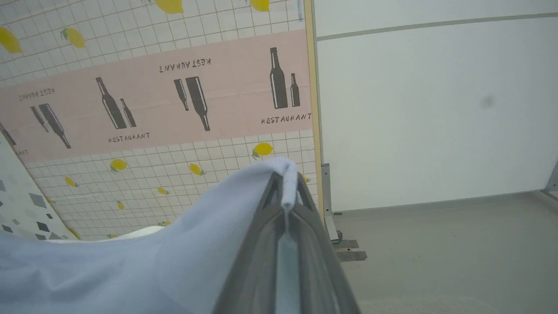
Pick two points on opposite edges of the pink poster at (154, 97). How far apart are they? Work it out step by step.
Real size ~ 28.7 cm
Endpoints: (149, 55), (161, 145)
Size in pixels = sqrt((161 - 149)**2 + (145 - 55)**2) = 91 px
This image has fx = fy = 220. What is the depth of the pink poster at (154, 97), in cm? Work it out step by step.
Distance = focal length * real size / size in pixels = 220 * 28.7 / 91 = 69.4 cm
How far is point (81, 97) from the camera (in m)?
0.682
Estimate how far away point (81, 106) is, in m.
0.696
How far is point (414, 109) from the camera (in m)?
0.823
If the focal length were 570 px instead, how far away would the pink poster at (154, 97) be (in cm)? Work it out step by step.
Distance = focal length * real size / size in pixels = 570 * 28.7 / 91 = 179.8 cm
